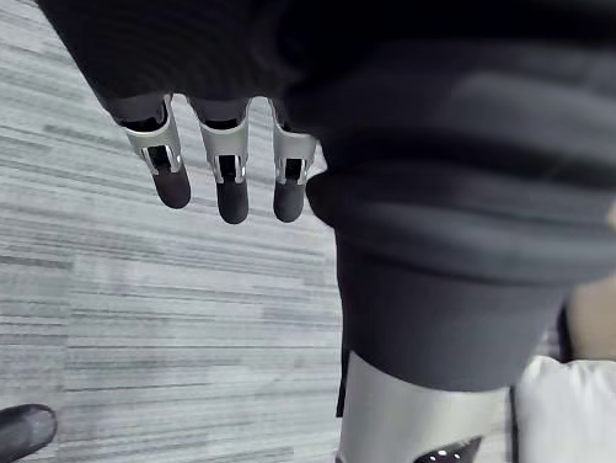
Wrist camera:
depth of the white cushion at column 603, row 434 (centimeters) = 90.1
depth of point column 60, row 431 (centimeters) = 49.3
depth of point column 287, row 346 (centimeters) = 66.2
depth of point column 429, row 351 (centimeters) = 6.4
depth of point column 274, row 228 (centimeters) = 70.4
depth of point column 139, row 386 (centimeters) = 54.2
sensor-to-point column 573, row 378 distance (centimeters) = 96.3
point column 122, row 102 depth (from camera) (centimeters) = 10.6
